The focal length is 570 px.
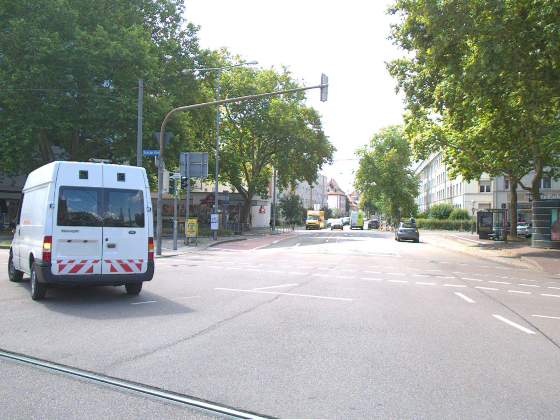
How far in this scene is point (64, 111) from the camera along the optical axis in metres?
42.7

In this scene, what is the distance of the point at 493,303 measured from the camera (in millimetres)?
10411

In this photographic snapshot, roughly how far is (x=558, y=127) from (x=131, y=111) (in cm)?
3310

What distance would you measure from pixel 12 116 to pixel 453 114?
2726cm

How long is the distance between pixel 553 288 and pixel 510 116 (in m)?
23.1

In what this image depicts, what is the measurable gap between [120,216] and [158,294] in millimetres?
2501

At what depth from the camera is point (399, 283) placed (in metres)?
13.3

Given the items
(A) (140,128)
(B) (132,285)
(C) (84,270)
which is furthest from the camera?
(A) (140,128)

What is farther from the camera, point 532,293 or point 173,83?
point 173,83

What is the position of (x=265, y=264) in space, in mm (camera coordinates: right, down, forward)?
(-461, 1635, 18127)

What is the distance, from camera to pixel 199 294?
10874 millimetres

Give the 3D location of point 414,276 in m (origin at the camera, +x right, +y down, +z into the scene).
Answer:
(3.52, 1.65, 15.09)

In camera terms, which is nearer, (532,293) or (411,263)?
(532,293)

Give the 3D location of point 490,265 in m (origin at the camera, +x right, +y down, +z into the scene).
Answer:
(7.39, 1.86, 20.39)

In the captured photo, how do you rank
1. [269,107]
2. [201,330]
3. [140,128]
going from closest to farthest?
[201,330] < [140,128] < [269,107]

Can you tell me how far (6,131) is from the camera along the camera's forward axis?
34435 mm

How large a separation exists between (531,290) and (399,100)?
22998 mm

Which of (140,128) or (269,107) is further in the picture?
(269,107)

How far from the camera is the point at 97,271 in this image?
918 cm

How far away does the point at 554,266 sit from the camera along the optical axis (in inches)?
816

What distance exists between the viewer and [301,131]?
58.5 metres

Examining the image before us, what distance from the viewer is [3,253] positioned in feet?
72.9

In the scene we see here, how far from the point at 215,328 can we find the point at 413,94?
27.1m
